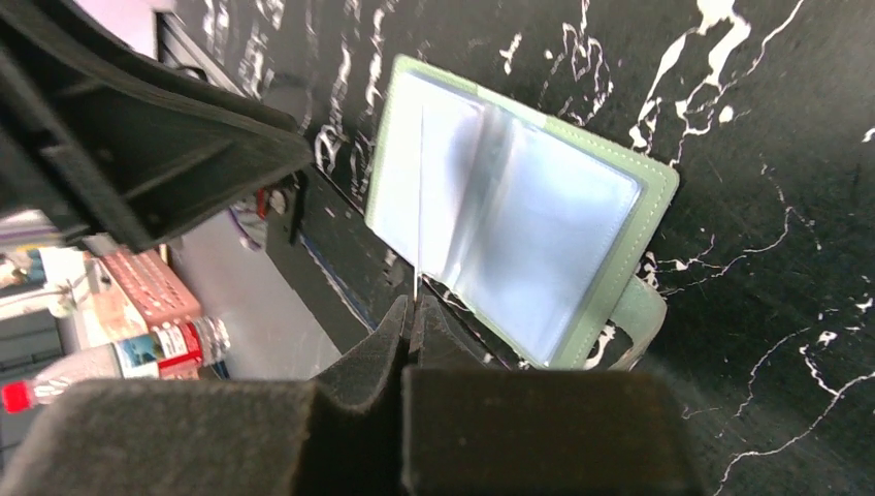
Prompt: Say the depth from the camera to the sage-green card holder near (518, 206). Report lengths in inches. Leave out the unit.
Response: 7

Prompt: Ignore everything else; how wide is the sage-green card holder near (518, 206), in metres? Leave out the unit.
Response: 0.10

